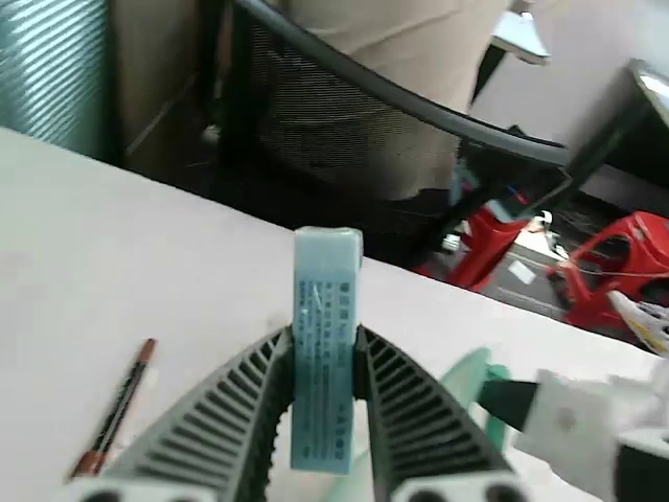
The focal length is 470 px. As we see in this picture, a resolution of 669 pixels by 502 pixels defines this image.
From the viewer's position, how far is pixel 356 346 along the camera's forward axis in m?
0.125

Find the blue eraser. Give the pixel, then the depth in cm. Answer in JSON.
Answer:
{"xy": [326, 397], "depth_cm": 12.7}

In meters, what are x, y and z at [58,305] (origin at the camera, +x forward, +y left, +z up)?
(0.429, 0.252, -0.048)

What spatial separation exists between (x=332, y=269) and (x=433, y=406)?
0.043 m

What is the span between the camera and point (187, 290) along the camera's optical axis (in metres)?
0.476

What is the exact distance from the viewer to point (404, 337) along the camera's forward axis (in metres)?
0.510

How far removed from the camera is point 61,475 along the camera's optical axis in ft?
1.129

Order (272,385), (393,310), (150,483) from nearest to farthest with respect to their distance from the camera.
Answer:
1. (150,483)
2. (272,385)
3. (393,310)

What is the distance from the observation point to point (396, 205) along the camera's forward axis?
79.3 centimetres

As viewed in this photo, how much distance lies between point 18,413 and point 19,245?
0.571 ft

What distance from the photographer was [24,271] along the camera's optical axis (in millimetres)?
443

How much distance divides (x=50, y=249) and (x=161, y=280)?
0.110m

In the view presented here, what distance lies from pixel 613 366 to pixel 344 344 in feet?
1.848

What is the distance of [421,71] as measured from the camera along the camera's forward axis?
652 millimetres

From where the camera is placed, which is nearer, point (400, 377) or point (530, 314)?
point (400, 377)

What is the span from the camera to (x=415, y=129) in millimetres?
688

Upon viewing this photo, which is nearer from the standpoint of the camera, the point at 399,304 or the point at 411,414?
the point at 411,414

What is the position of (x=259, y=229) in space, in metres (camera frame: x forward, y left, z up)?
(0.553, 0.089, 0.028)
